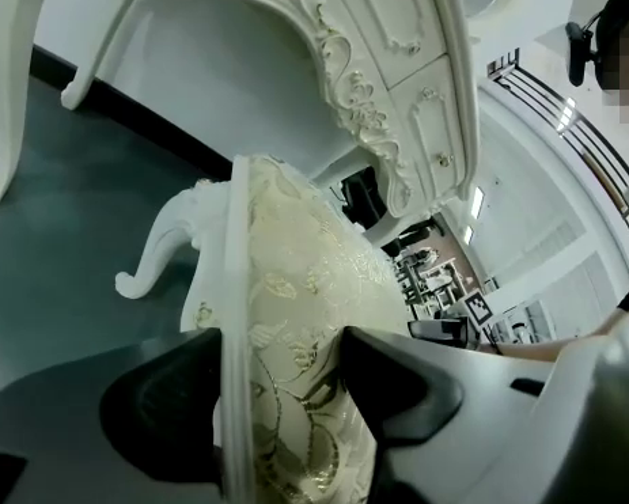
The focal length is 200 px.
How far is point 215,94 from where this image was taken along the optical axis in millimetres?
488

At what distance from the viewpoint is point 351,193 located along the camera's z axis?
1079mm

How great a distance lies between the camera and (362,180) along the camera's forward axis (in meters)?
0.96

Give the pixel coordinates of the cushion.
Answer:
[306,291]

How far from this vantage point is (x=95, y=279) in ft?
0.96

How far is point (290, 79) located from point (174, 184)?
518mm

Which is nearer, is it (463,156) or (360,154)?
(463,156)

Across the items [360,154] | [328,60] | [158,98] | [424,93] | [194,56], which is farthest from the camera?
[360,154]

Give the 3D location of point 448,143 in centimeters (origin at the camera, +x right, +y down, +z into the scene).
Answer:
(28.6, -21.5, 36.3)

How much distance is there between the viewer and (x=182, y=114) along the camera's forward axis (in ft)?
1.66

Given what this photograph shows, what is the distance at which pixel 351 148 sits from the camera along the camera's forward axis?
840mm

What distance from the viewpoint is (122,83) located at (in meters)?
0.33

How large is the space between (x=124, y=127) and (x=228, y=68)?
0.41 meters

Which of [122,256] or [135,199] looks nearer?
[122,256]

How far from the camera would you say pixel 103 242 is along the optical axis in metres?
0.33

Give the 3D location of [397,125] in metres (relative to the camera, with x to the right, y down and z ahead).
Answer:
(0.149, -0.212, 0.310)

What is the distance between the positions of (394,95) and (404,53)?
6.7 centimetres

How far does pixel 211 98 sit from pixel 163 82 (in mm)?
160
